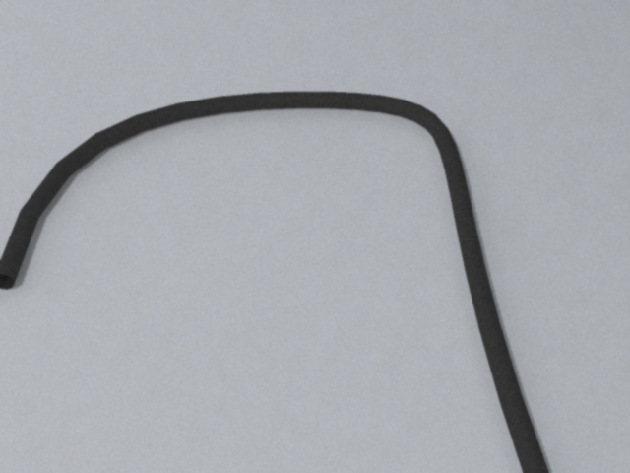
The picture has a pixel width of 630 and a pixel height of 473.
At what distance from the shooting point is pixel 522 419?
0.299 meters

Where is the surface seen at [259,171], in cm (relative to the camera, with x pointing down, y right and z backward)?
(-2.2, -1.9, -38.6)

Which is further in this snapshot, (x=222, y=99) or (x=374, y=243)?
(x=222, y=99)

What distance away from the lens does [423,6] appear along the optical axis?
1.551 feet

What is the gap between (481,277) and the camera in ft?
1.115

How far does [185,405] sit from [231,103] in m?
0.136

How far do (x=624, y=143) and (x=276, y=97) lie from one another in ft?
0.410

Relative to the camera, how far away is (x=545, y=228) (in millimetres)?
368

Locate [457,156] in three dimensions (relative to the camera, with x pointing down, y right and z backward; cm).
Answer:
(-2.7, 4.8, -38.5)

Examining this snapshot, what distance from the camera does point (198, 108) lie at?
40.4 centimetres

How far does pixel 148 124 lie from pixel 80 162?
3.0cm

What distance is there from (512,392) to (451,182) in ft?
0.302

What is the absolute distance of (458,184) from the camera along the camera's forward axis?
37.3 centimetres

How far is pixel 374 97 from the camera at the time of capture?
16.16 inches

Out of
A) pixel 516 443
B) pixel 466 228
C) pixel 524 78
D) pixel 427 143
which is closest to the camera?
pixel 516 443

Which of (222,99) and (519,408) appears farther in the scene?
(222,99)

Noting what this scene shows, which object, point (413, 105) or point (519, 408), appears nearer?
point (519, 408)

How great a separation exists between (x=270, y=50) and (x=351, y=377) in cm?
17.1

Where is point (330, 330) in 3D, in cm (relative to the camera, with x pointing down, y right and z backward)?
(2.7, 0.4, -33.0)

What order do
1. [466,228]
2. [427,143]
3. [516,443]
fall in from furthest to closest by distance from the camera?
[427,143]
[466,228]
[516,443]

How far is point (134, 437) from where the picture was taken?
0.299 meters

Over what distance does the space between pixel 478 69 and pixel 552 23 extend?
0.050m

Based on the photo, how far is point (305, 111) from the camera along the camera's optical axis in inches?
16.27
